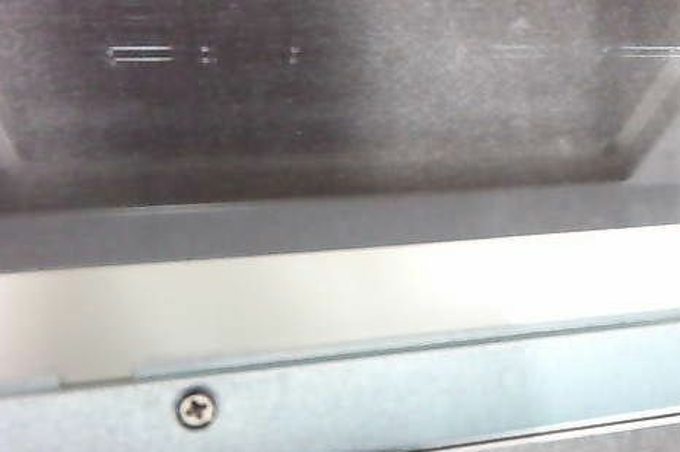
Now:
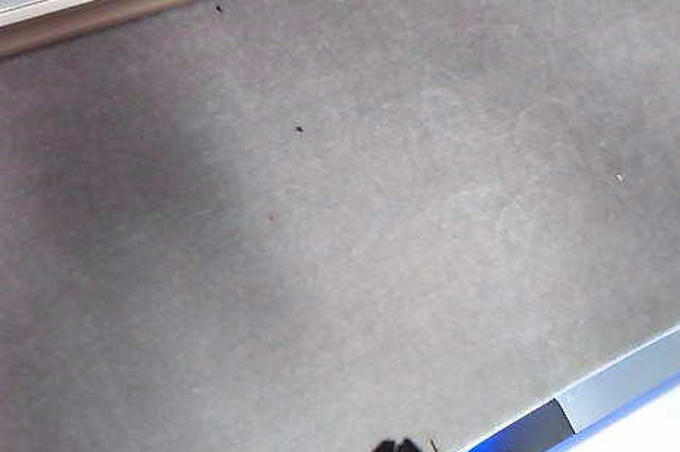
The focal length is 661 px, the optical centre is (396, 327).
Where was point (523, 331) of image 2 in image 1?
out of view
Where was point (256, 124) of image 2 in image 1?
out of view
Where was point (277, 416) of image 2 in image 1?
out of view
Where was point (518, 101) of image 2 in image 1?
out of view
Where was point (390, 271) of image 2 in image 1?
out of view
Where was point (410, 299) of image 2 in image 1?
out of view
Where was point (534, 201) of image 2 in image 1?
out of view
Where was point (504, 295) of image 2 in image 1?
out of view
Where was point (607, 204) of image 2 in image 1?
out of view
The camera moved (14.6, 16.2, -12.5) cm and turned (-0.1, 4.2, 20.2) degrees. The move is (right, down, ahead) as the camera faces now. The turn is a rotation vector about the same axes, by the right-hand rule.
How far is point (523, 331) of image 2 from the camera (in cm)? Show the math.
Same point in image 1: out of view, so can't triangulate
Depth by eye: about 35.2 cm
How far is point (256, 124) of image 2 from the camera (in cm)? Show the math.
Same point in image 1: out of view, so can't triangulate
Depth by eye: about 33.2 cm
